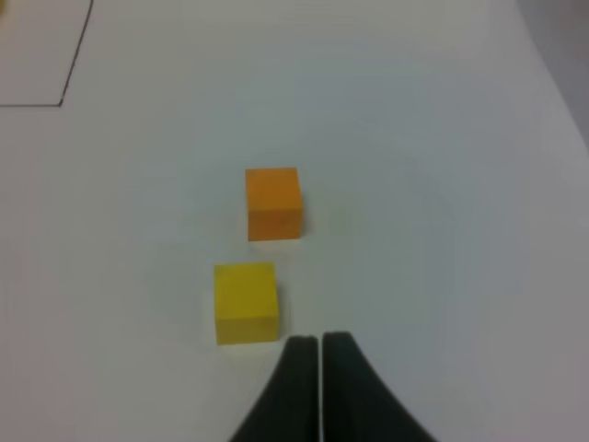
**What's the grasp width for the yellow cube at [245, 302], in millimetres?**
40 mm

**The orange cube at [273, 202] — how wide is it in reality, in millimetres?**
41 mm

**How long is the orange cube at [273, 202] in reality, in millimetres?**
57 mm

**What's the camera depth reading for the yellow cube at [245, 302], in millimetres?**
357 mm

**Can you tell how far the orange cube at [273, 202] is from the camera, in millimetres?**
410 mm

